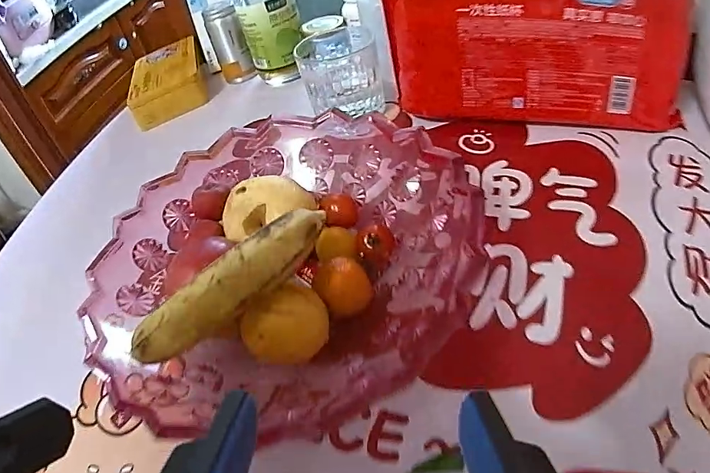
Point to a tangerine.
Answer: (342, 285)
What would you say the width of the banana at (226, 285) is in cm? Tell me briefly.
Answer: Just about 2.9 cm.
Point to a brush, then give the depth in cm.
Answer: This image doesn't seem to have a brush in it.
